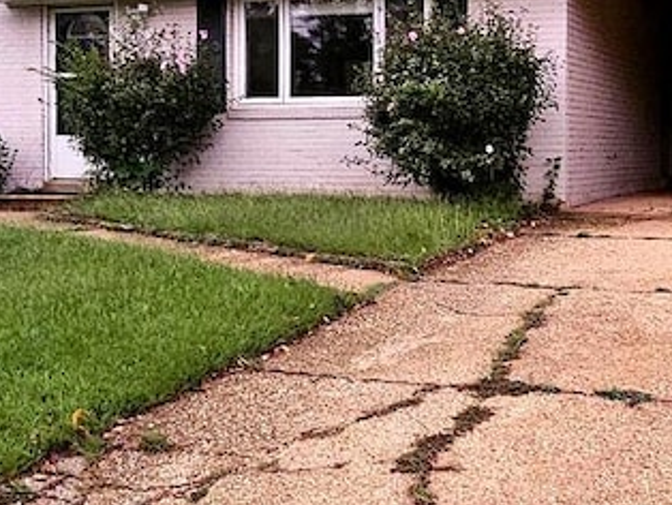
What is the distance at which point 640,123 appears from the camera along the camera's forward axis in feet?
45.4

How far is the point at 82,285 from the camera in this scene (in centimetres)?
608

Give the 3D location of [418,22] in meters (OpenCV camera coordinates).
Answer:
(0.77, -2.15, 10.29)

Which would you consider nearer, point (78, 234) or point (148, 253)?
point (148, 253)

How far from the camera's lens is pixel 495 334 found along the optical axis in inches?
211

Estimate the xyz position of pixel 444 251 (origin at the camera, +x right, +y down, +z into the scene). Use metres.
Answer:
(0.74, -0.01, 7.64)

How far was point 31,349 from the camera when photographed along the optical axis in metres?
4.84

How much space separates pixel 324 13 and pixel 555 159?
287 centimetres

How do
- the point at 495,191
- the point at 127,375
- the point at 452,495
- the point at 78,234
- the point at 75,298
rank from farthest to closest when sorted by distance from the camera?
1. the point at 495,191
2. the point at 78,234
3. the point at 75,298
4. the point at 127,375
5. the point at 452,495

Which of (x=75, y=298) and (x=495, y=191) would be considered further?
(x=495, y=191)

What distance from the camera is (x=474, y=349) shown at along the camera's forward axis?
5094 mm

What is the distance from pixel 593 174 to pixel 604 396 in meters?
7.69

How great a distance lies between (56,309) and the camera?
5564 mm

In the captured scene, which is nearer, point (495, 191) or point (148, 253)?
point (148, 253)

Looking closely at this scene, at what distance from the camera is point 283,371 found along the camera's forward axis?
4933 millimetres

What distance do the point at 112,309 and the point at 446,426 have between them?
2.23 meters

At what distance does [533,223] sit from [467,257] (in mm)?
2009

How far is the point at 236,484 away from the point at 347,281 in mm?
3255

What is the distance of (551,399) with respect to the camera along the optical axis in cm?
428

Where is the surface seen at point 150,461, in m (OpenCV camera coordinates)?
(-0.64, 0.72, 3.87)

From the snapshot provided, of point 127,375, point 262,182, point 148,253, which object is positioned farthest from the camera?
point 262,182

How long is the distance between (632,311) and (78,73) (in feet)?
23.8

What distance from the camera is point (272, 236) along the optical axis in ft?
26.4
